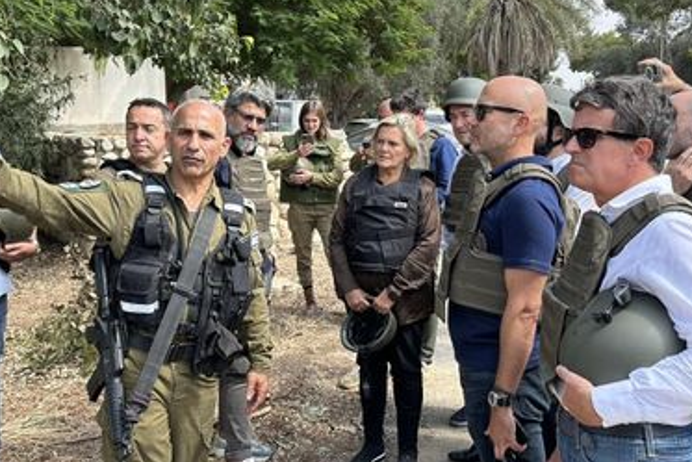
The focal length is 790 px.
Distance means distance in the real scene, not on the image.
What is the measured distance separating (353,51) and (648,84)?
1432 cm

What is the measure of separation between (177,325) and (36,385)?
3.37 meters

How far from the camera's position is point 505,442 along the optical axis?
8.34 feet

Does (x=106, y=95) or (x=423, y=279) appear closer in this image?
(x=423, y=279)

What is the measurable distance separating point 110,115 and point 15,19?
18.4 feet

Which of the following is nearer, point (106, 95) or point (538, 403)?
point (538, 403)

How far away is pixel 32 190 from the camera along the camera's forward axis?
2.49 m

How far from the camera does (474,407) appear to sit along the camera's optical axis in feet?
9.36

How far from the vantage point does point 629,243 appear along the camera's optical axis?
1786 millimetres

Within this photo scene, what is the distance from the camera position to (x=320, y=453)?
4.54 m

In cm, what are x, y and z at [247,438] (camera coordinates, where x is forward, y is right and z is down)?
(406, -50, 107)

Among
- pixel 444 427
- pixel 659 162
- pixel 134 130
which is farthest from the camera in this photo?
pixel 444 427

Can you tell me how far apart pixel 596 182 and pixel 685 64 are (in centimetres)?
4342

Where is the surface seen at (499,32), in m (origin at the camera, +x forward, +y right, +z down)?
(28.65, 5.56, -7.12)

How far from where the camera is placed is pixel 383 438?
14.7 ft

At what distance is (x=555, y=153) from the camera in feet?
14.7

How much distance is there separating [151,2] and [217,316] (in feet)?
8.54

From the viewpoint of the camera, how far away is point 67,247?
32.2 ft

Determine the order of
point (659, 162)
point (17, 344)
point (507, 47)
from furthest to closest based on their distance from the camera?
1. point (507, 47)
2. point (17, 344)
3. point (659, 162)

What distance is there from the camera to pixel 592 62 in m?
50.6

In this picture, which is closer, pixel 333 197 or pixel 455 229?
pixel 455 229

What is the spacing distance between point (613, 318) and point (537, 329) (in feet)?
3.23

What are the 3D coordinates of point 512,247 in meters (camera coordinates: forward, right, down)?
(2.61, 0.56, 0.06)
